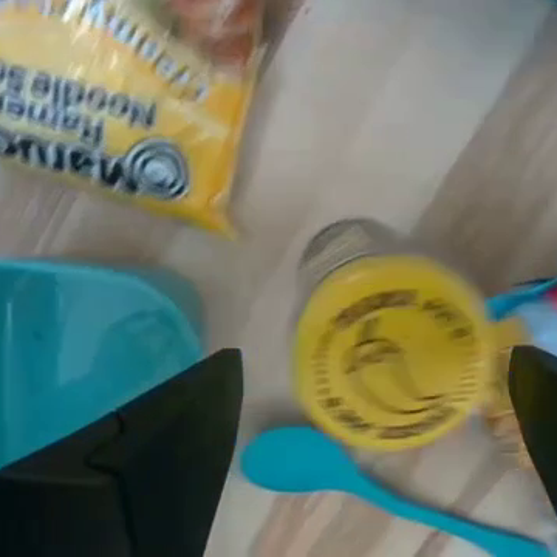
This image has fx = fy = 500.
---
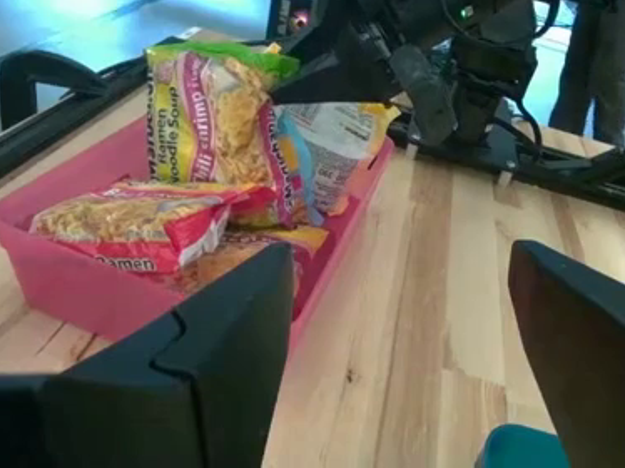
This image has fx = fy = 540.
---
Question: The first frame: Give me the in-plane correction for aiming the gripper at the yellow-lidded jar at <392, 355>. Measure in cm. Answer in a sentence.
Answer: You'd go 0.2 cm right and 0.1 cm up.

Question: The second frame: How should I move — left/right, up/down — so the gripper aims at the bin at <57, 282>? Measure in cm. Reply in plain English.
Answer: Needs 18.1 cm left and 10.6 cm down to point at the bin at <57, 282>.

